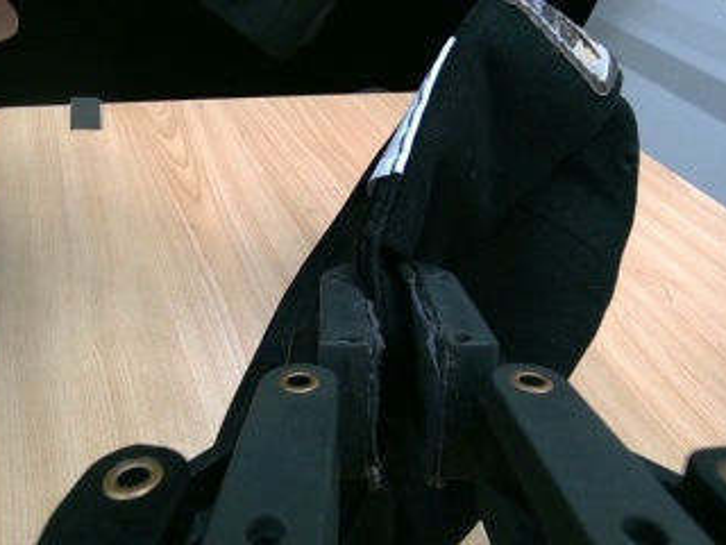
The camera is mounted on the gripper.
From the camera's viewpoint, the farther of the spot at <148, 225> and the cap at <532, 180> is the spot at <148, 225>.
The estimated depth of the spot at <221, 523> from the camera is five centimetres.
In camera coordinates, the spot at <7, 409> has a depth of twenty centimetres.
Of the spot at <32, 325> and the spot at <693, 430>, the one with the larger depth is the spot at <693, 430>.
Measured from the camera, the spot at <439, 235> is thirteen centimetres away.
